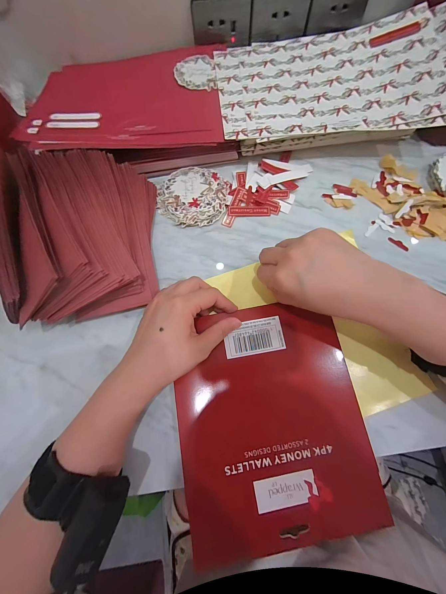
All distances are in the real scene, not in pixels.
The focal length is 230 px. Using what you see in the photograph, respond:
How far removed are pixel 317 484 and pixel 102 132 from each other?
48.6 cm

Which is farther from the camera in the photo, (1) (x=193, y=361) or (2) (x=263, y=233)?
(2) (x=263, y=233)

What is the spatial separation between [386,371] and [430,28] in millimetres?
453

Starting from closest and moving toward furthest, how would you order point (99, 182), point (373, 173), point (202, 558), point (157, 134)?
point (202, 558) → point (99, 182) → point (157, 134) → point (373, 173)

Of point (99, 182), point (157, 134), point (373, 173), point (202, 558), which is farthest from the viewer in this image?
point (373, 173)

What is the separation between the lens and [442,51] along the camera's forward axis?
30.3 cm

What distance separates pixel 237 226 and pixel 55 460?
317 millimetres

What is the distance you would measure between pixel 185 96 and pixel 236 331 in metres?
0.334

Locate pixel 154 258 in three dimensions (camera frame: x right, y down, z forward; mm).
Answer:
(-93, -52, 318)

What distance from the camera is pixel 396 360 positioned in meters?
0.275

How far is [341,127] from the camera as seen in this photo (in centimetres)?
30.5

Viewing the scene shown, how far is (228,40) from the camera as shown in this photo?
36.2 centimetres

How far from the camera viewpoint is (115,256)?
0.820 ft

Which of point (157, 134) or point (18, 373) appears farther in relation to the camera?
point (157, 134)

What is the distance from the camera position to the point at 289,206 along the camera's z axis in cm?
33.5

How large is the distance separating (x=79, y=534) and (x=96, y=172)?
34.6 centimetres

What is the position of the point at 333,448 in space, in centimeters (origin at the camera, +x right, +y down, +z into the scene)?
(11.5, 15.8, 24.4)

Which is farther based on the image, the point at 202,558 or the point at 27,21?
the point at 27,21

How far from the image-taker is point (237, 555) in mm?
215

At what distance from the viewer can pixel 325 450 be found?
0.800 feet

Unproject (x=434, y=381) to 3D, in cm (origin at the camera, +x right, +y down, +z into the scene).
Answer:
(23.8, 9.6, 26.3)

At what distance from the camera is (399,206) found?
32.2cm

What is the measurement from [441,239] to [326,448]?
310mm
